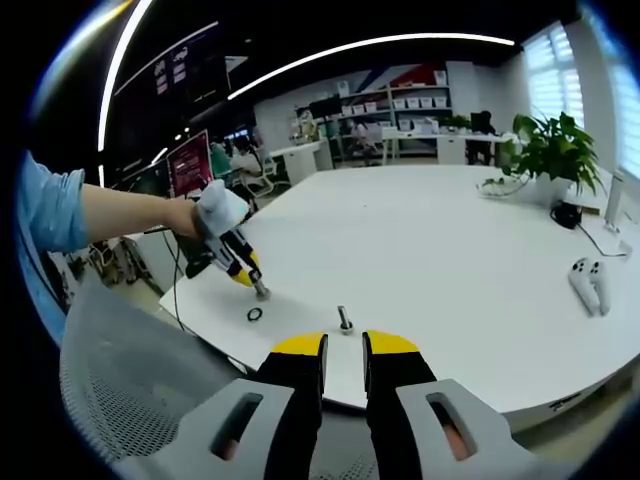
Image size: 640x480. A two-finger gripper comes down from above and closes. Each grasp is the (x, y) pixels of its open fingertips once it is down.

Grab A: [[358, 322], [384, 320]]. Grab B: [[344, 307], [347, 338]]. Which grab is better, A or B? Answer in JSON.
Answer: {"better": "B", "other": "misses"}

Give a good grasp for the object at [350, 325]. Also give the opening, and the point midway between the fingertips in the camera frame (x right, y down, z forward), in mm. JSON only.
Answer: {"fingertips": [[334, 326], [355, 320]], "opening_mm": 33, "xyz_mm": [14, 131, 316]}

